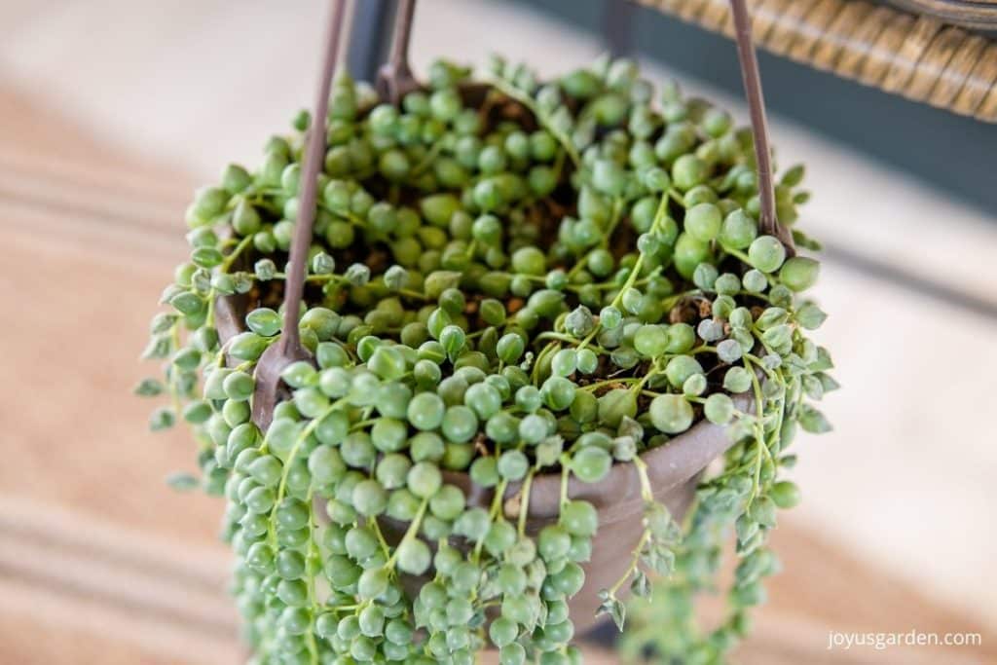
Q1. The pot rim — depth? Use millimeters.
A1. about 419 mm

